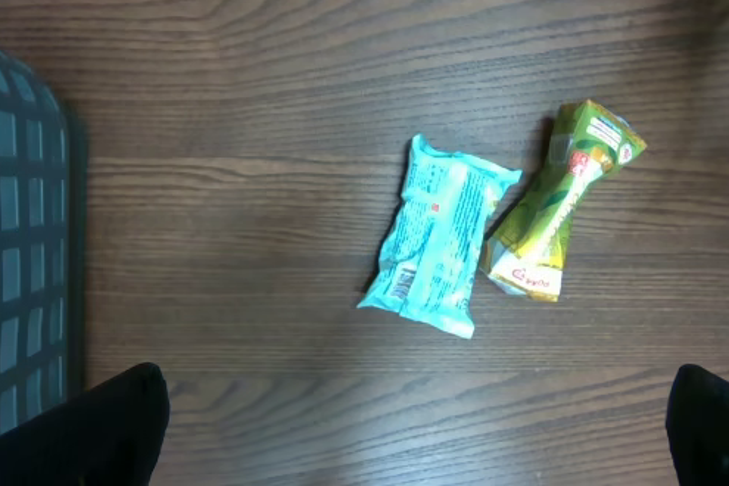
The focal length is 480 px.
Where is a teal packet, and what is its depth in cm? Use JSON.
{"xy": [455, 186], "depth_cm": 32.6}
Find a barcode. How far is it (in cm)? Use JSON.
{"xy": [405, 274], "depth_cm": 32.9}
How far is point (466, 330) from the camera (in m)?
0.34
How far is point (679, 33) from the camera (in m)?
0.36
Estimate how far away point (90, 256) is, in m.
0.34
